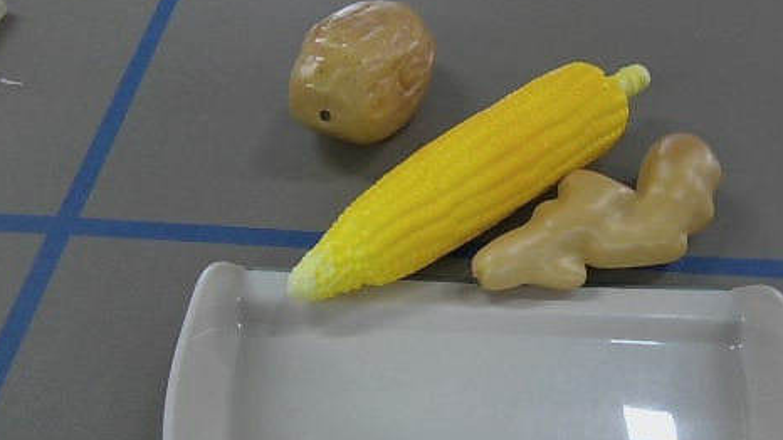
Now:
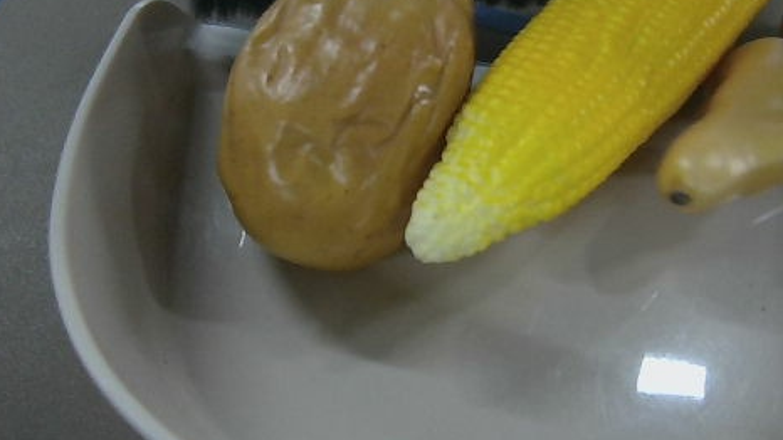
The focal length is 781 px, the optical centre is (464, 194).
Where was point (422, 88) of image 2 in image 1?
moved
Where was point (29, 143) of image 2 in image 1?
[81, 438]
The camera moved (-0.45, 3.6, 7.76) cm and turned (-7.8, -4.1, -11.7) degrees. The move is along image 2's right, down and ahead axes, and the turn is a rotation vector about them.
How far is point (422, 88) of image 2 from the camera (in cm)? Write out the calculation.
Match in image 1: it moved, so can't triangulate
Estimated depth: about 18.6 cm
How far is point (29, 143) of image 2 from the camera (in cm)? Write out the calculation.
Match in image 1: (81, 438)
Lens distortion: small
Corrected for the turn = (81, 438) rotated by (7.8, 4.1, 11.7) degrees = (128, 249)
Disparity in y = 249 - 143 = 106 px
Pixels from centre = 249 - 194 = 55 px
Depth = (focal length * move down - pixels from centre * move ahead) / disparity = (781 * 3.6 - 55 * 7.76) / 106 = (2811.6 - 426.8) / 106 = 2384.8 / 106 = 22.5 cm
